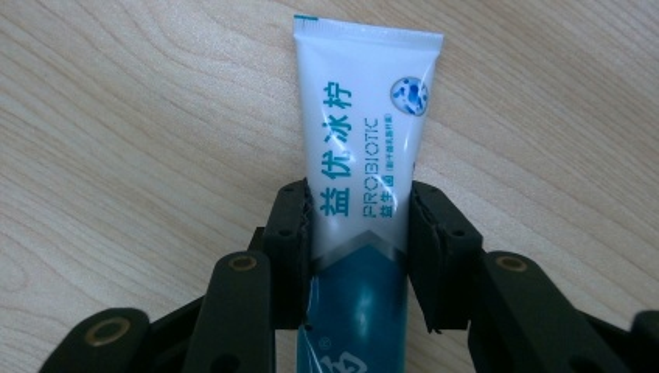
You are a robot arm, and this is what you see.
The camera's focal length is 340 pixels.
Prompt: Distance to the spot at pixel 543,230 exceeds distance to the white-and-teal toothpaste tube at 366,193 by how much (cm)?
Response: 3.3

Prompt: Straight-line distance, the white-and-teal toothpaste tube at 366,193 to the spot at pixel 342,159 (cm)?
Response: 1.0

Prompt: In this picture, how far from the camera is the spot at pixel 125,137 (cm)?
Response: 11.1

Prompt: The spot at pixel 498,243 or the spot at pixel 342,159: which one is nearer the camera?
Response: spot at pixel 342,159

Prompt: depth from camera for the spot at pixel 129,134
Use cm.
Response: 11.1

